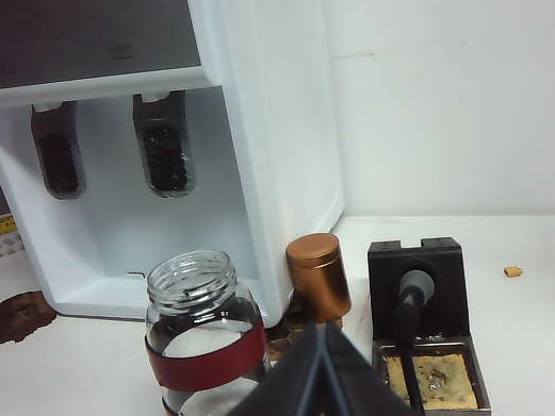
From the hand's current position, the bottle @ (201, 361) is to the left.
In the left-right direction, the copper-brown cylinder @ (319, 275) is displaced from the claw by ten millimetres right.
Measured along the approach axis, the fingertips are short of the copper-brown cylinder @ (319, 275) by two hundred fifty-six millimetres.
